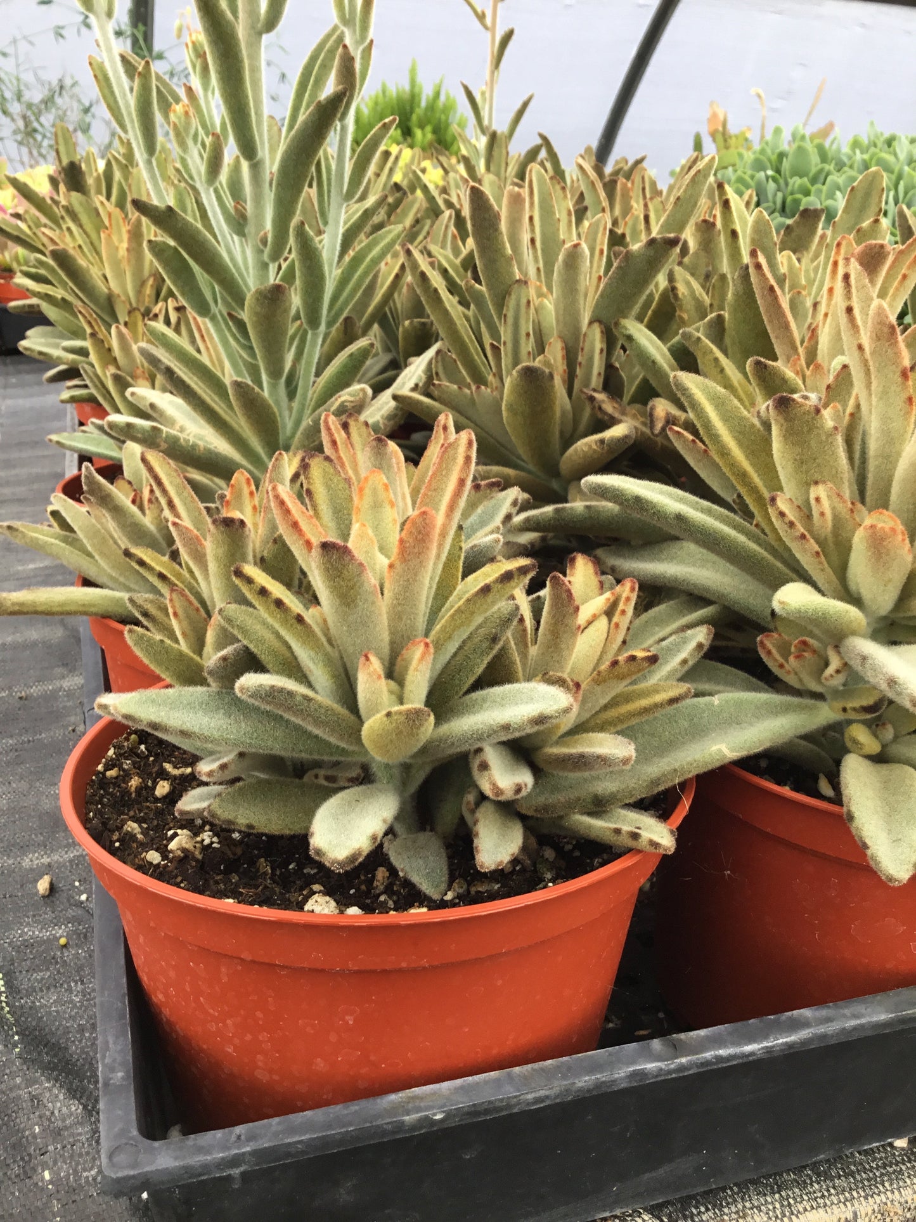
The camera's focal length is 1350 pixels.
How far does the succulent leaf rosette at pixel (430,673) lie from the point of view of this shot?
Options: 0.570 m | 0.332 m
0.332 m
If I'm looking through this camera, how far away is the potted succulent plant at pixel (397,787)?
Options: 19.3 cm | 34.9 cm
34.9 cm
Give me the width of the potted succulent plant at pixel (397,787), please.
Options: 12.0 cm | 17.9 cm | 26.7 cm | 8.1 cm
17.9 cm
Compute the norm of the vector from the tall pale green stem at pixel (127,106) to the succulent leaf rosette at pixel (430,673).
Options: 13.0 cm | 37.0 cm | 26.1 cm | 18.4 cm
26.1 cm
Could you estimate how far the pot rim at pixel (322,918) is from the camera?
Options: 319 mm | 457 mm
319 mm
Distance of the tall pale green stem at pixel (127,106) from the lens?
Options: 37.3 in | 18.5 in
18.5 in
